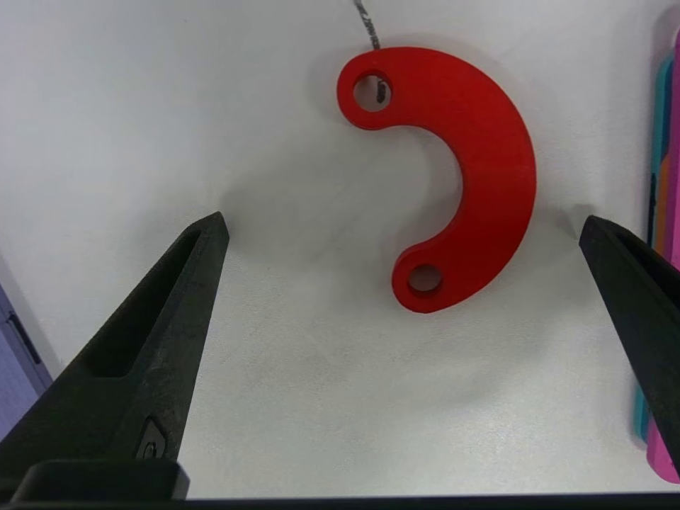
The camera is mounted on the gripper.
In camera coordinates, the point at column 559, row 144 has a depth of 12 cm.
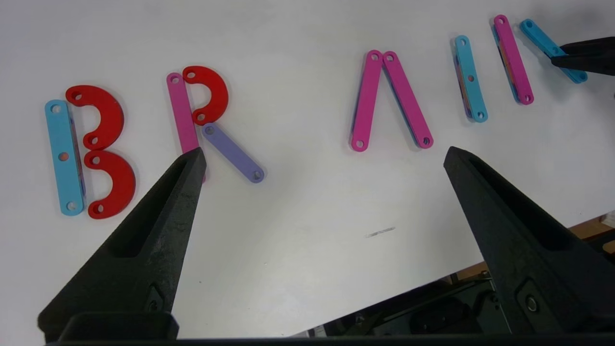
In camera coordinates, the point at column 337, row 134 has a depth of 37 cm.
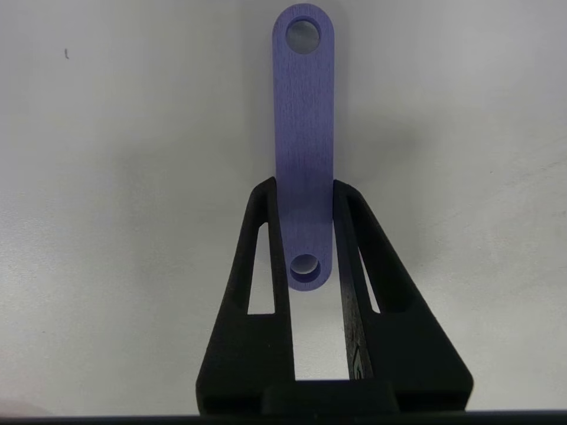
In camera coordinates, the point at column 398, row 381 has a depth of 7 cm.
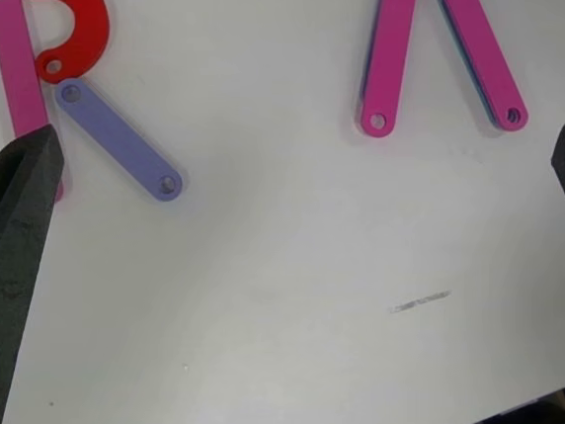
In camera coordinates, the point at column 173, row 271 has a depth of 35 cm.
